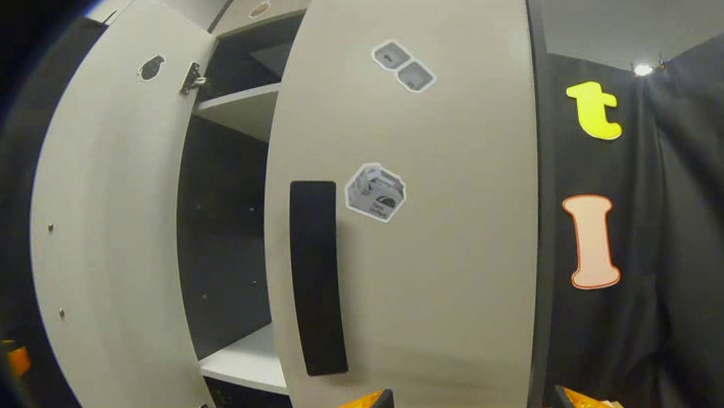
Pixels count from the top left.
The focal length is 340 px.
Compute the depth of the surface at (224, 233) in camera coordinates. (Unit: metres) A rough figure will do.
0.57

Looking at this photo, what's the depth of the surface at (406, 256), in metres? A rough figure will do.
0.30

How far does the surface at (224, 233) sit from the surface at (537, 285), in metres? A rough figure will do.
0.52

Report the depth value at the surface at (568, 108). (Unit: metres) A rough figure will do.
0.90

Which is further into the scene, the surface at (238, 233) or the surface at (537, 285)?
surface at (238, 233)

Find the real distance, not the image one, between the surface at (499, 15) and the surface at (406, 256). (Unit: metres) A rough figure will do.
0.35

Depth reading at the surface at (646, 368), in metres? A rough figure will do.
0.60

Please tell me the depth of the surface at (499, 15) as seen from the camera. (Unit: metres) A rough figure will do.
0.32

